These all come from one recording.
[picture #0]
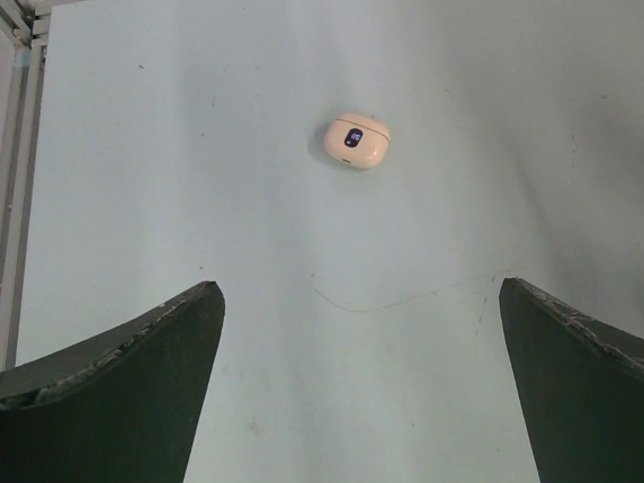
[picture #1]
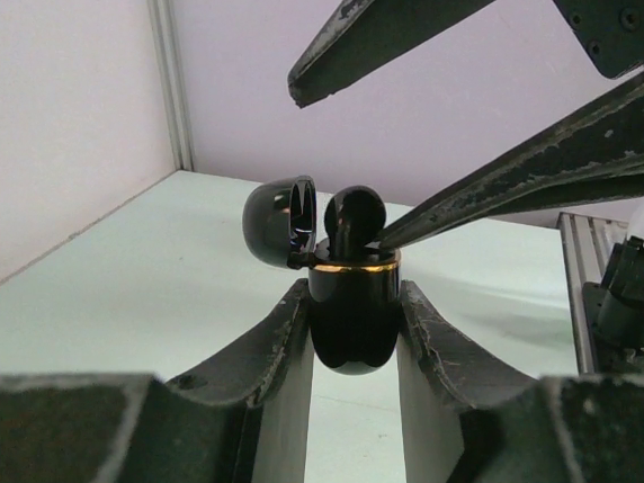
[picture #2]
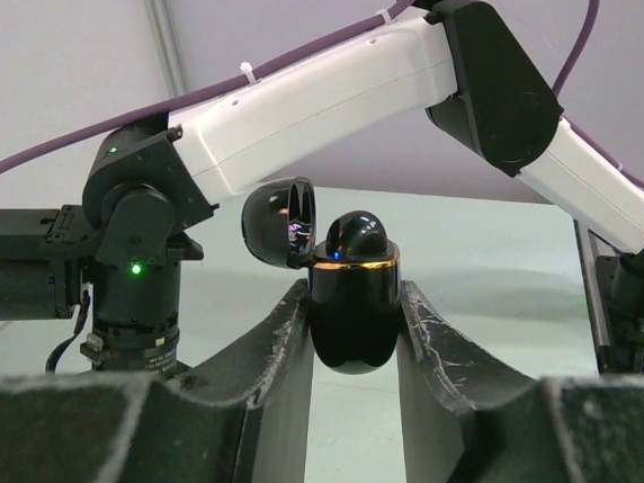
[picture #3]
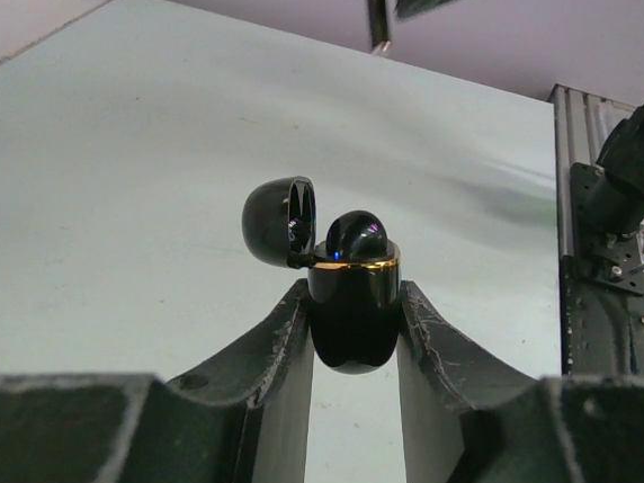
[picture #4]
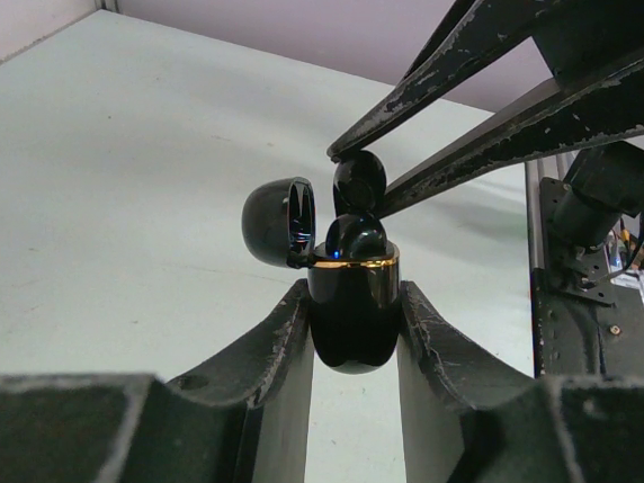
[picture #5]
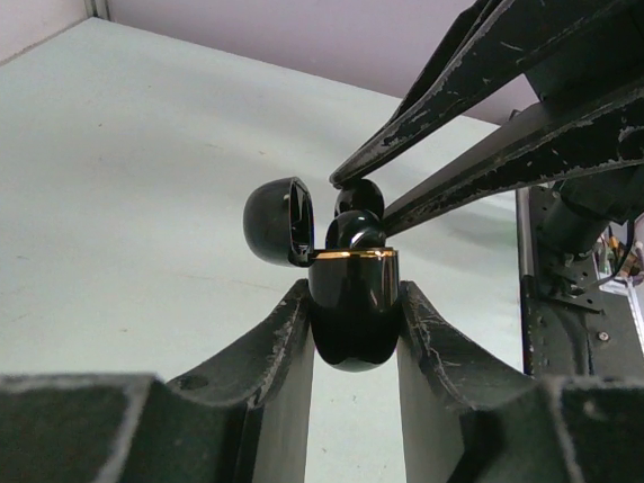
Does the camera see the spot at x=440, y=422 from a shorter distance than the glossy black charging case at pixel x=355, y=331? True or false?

True

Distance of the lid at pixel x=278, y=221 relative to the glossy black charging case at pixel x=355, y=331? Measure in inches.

1.2

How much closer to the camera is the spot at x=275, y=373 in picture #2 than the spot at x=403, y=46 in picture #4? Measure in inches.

26.6

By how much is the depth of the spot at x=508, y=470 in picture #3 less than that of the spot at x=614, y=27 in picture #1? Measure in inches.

2.8

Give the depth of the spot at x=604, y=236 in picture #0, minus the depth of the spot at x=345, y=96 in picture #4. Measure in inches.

-13.5

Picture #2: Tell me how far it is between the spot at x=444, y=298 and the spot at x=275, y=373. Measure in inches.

21.6

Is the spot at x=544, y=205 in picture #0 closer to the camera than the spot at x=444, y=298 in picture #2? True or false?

True

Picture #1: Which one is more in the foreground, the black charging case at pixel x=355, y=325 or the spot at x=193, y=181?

black charging case at pixel x=355, y=325

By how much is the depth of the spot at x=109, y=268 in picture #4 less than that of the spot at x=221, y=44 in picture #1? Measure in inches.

15.8

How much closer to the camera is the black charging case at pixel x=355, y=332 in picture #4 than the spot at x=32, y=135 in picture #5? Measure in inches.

18.4

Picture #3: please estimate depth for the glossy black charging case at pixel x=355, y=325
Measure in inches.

4.4

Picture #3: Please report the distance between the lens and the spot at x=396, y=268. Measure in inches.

4.6

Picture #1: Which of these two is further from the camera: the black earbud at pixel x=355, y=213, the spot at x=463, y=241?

spot at x=463, y=241

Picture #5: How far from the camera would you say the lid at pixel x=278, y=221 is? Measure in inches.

4.5

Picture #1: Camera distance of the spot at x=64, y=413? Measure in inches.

1.3

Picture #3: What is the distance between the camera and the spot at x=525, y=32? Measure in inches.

27.2

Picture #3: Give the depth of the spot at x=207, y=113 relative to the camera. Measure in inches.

23.7

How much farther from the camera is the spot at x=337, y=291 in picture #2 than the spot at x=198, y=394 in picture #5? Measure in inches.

1.6

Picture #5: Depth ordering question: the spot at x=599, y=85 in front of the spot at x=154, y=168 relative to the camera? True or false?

True

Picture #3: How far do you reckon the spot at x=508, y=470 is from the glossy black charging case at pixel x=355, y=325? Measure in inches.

2.7

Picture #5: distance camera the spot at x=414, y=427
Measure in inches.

3.9

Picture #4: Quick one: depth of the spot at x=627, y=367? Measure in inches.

16.8

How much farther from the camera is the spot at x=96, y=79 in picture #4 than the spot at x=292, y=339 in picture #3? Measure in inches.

22.2

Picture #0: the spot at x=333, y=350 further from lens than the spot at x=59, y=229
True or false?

False

